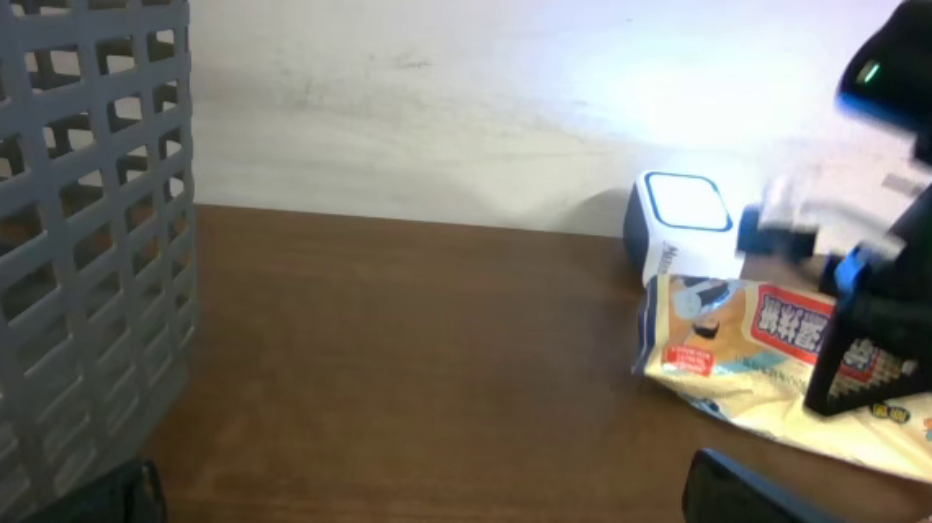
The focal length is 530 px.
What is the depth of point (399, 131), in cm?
59.0
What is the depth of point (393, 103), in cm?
57.5
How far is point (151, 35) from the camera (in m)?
0.245
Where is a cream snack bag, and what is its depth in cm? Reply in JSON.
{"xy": [730, 332], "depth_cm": 36.1}
